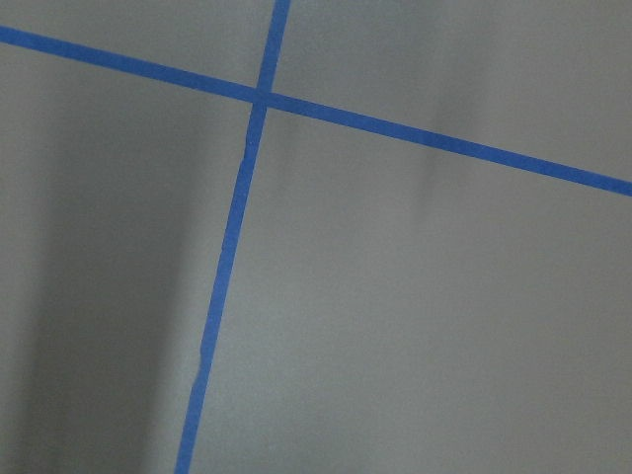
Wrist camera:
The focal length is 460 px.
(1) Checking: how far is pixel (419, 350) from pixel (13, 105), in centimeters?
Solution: 32.2 centimeters.
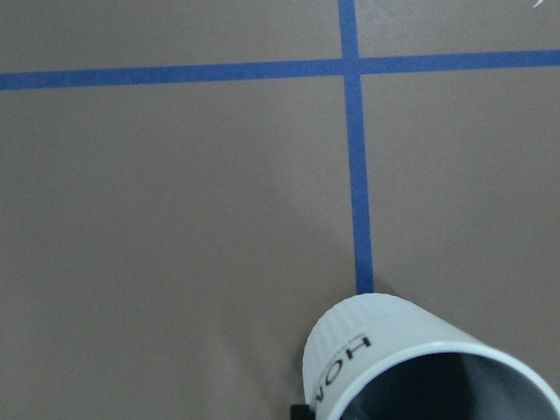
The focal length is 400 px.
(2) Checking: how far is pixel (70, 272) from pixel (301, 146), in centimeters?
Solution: 14.9 centimeters.
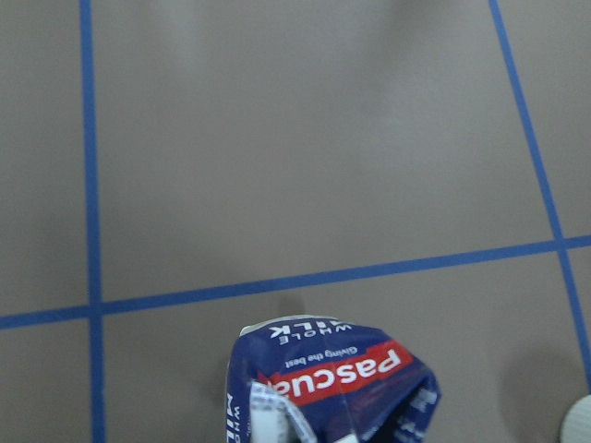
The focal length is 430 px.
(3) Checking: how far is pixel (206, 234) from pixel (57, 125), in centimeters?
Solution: 15.6 centimeters.
